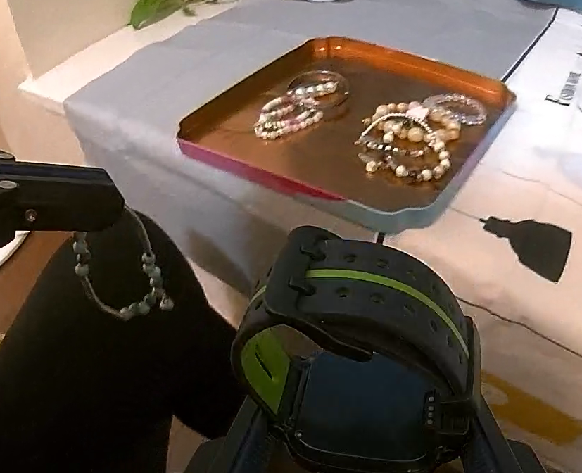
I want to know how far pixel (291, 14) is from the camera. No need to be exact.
64 centimeters
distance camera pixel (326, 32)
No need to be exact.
57 centimeters
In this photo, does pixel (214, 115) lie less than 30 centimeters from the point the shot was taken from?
nope
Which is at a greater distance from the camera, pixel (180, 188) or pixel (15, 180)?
pixel (180, 188)
